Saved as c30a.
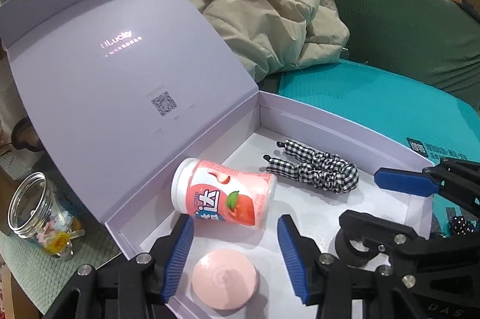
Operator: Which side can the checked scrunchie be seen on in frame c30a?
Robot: right
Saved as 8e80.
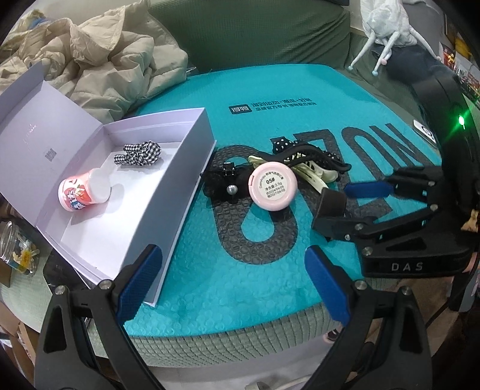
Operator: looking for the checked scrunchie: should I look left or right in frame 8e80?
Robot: left
